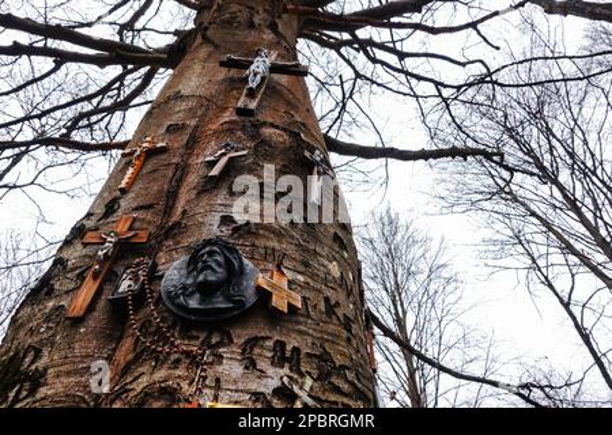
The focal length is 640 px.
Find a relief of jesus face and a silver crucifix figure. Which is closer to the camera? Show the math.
Relief of jesus face: at (210, 269), depth: about 125.6 cm
Silver crucifix figure: at (257, 70), depth: about 202.6 cm
Comparison: 125.6 < 202.6
Closer to the camera: relief of jesus face
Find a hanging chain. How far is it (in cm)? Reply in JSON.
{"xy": [166, 332], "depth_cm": 121.4}
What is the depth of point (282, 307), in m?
1.262
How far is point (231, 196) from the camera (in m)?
1.528
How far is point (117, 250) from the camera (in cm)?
142.6
